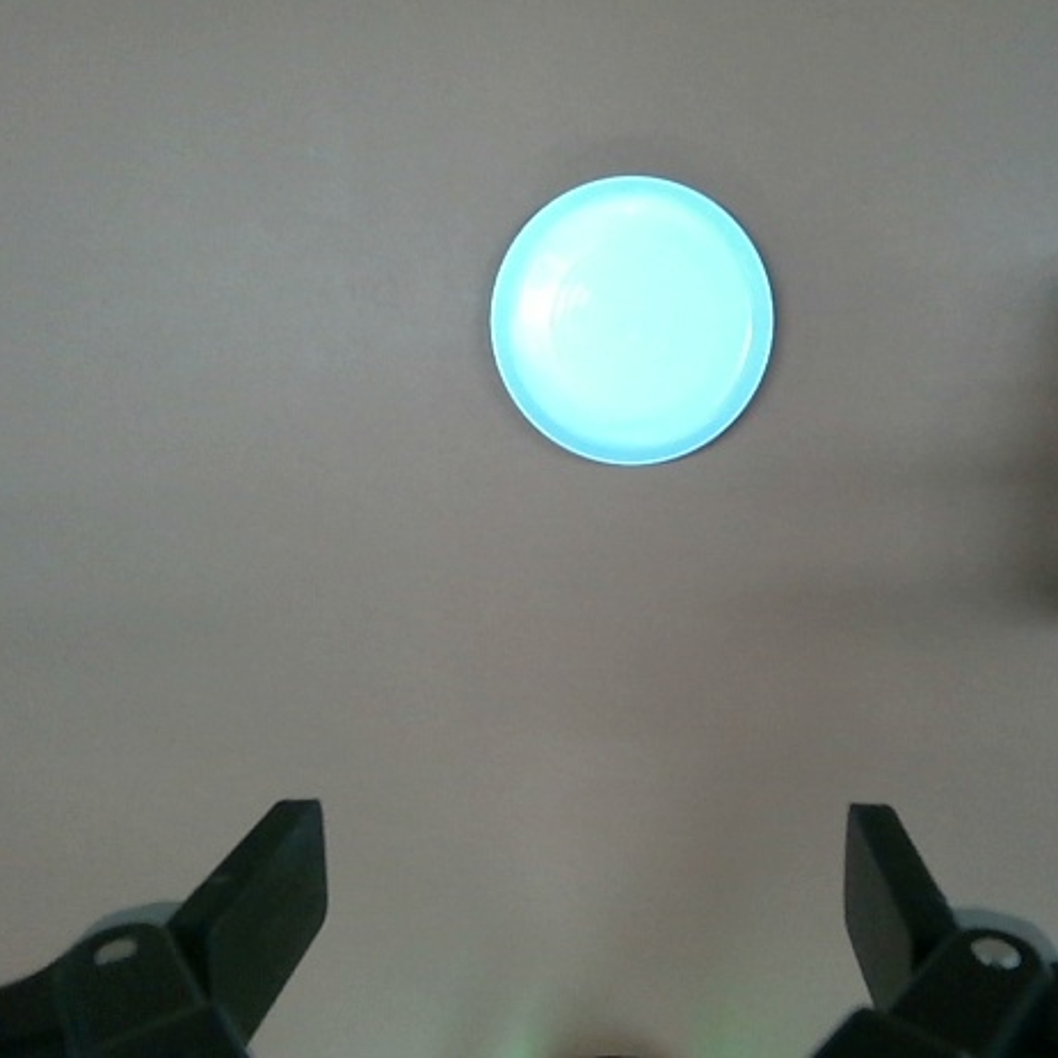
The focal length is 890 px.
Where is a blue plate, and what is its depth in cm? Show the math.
Location: (629, 302)
Endpoints: (631, 177), (631, 465)
Size in the image = 465 - 177 = 288 px
Real size ≈ 18.5 cm
Depth = focal length · real size / size in the image = 890 · 18.5 / 288 = 57.2 cm
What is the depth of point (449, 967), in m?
0.686
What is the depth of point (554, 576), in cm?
62.8
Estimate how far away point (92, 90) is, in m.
0.583
